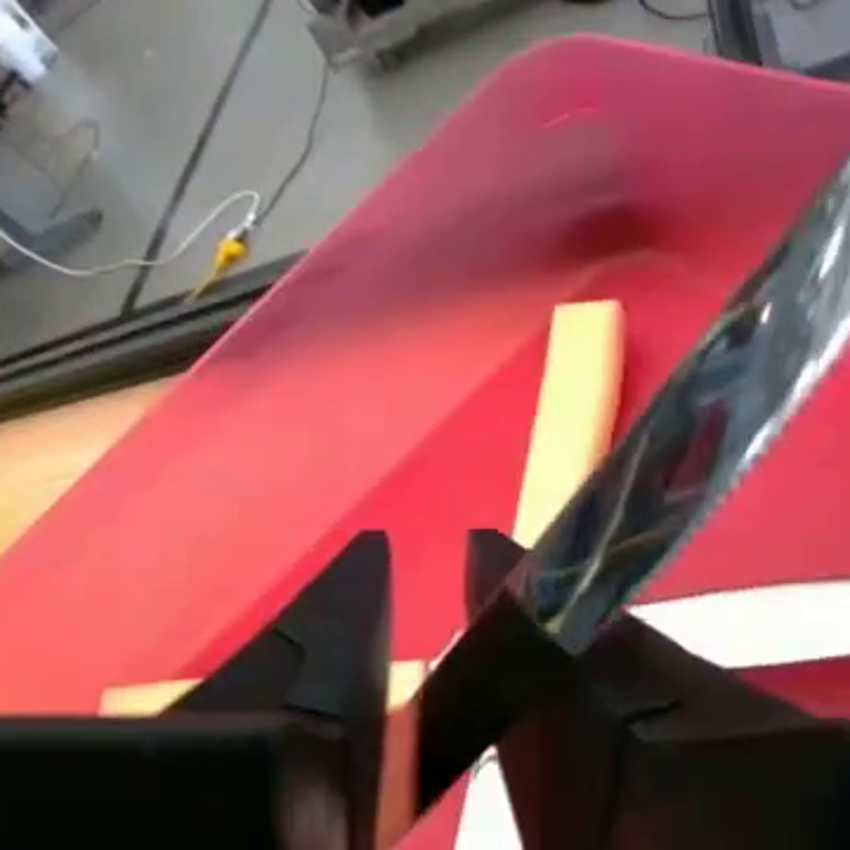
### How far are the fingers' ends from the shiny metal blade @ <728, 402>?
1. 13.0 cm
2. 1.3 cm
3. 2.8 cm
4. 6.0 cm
4.

